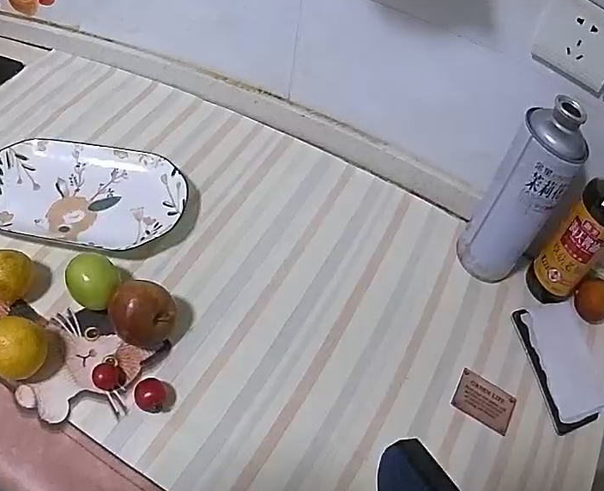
The z-distance from the camera to point (435, 139) is 65.0 cm.
Point (320, 463) and point (20, 403) sit about 29.7 cm from each other.
Point (315, 439) sits 48.5 cm from the camera.
Relative to the camera, point (20, 403) sits at a depth of 44.3 cm.
The depth at point (320, 463) is 47.0 cm.
In terms of distance to the camera, between point (403, 293) and point (518, 46) the larger belongs to point (403, 293).
The 3D distance between point (518, 46) and point (170, 232) comes to 44.9 cm.
